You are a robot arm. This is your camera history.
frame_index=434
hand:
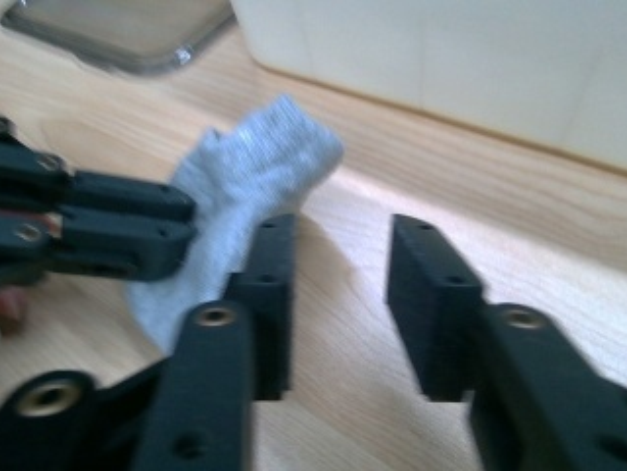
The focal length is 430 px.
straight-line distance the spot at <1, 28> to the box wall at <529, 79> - 36.5 centimeters
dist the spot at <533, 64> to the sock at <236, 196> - 10.8 centimeters
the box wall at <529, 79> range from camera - 14.7 centimeters
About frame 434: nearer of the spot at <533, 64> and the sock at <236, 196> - the sock at <236, 196>
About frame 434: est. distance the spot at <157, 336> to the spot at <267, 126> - 7.6 centimeters
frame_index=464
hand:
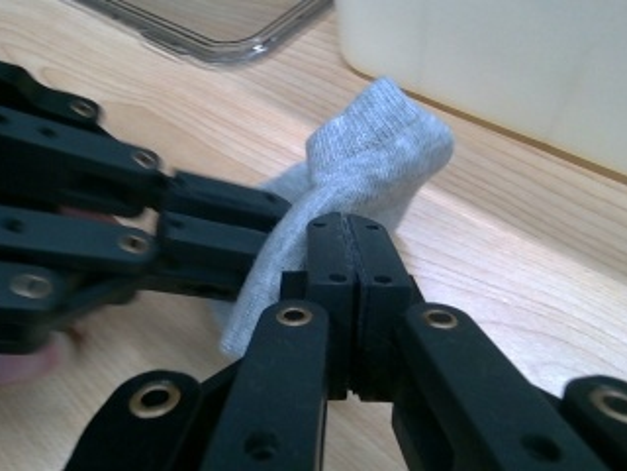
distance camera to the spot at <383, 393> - 7.9 centimeters
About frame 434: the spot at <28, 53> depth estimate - 28.6 centimeters
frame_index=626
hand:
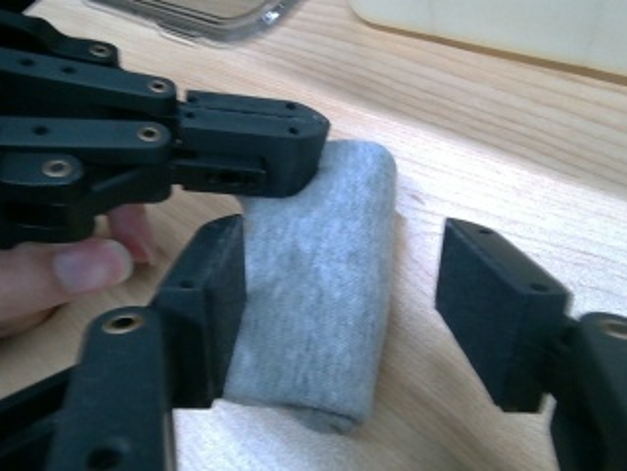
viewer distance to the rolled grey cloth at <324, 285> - 10.7 centimeters
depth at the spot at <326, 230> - 11.5 centimeters
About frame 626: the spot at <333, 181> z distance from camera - 12.2 centimeters
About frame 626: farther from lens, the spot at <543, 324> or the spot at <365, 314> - the spot at <365, 314>
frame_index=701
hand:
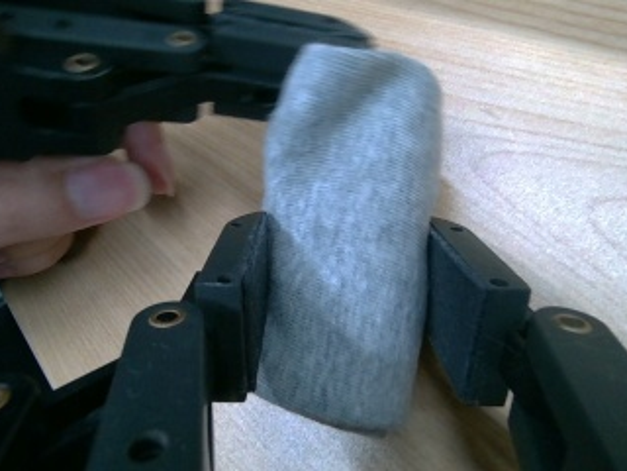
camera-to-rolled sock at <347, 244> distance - 8.2 centimeters
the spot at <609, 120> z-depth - 10.9 centimeters
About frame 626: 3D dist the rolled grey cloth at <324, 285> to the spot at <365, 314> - 1.3 centimeters
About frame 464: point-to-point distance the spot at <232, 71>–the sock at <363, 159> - 15.4 centimeters
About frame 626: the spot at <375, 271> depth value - 11.2 centimeters
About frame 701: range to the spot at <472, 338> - 6.9 centimeters
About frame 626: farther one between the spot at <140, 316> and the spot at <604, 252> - the spot at <604, 252>
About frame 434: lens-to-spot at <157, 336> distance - 13.5 centimeters
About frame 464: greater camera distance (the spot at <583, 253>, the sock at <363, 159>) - the spot at <583, 253>
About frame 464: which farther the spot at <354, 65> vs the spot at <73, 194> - the spot at <354, 65>
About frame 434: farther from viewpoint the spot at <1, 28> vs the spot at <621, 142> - the spot at <1, 28>
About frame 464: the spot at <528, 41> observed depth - 14.3 centimeters
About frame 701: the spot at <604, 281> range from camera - 9.5 centimeters
